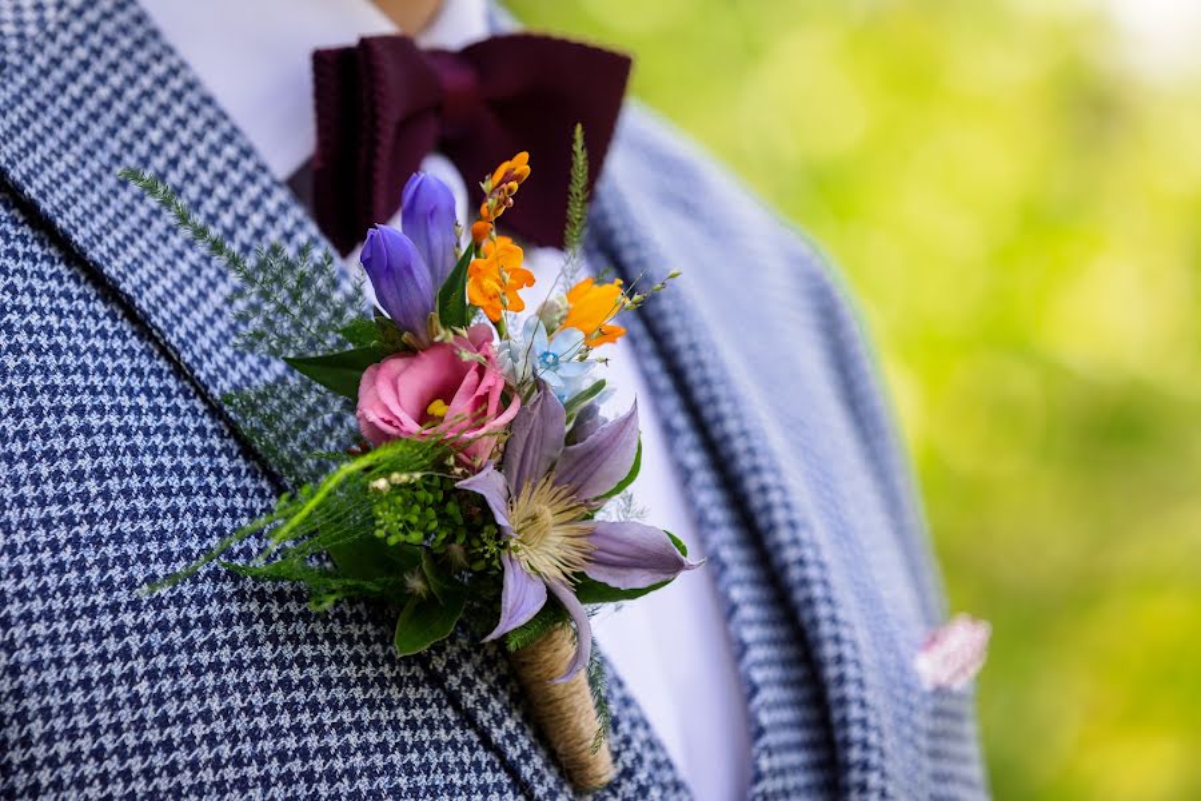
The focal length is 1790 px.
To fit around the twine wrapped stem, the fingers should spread 15 millimeters.
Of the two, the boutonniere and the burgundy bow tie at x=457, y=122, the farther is the burgundy bow tie.
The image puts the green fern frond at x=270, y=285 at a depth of 424 millimeters.
